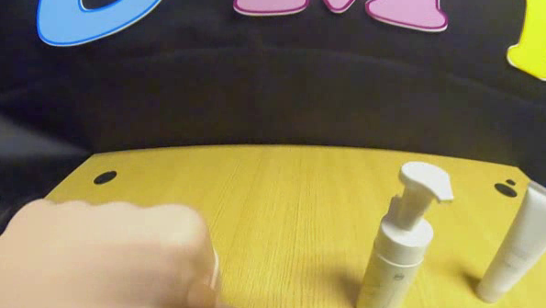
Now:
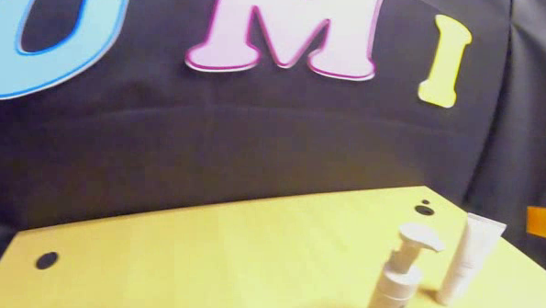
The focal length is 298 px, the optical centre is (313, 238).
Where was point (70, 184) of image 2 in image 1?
[133, 117]
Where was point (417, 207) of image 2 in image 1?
[498, 185]
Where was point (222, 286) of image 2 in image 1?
[239, 220]
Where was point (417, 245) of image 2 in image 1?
[420, 189]
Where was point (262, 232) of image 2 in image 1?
[309, 178]
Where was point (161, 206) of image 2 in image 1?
[218, 143]
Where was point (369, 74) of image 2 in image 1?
[441, 26]
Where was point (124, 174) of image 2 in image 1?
[182, 110]
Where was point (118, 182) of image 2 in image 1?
[177, 117]
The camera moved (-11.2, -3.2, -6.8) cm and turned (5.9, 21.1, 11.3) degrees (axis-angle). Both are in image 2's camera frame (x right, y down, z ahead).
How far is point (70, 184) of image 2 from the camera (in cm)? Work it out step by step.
Match in image 1: (133, 117)
Lens distortion: too large to triangulate
Depth by eye ~ 38.4 cm
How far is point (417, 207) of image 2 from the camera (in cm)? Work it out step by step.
Match in image 1: (498, 185)
Lens distortion: too large to triangulate
Depth by eye ~ 72.2 cm
